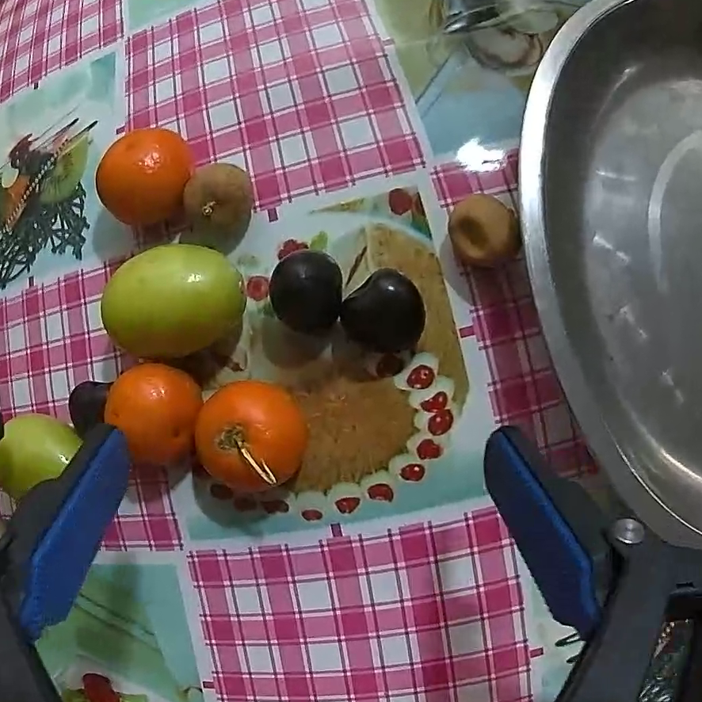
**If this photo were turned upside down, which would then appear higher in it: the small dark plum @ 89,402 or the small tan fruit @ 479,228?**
The small dark plum

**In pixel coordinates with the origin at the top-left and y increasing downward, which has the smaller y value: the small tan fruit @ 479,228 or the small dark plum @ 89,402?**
The small tan fruit

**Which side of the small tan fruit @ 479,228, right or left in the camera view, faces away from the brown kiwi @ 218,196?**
Right

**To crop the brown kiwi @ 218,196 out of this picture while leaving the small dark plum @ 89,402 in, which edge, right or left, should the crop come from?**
Right

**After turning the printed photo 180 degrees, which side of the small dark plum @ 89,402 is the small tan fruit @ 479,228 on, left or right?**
Left

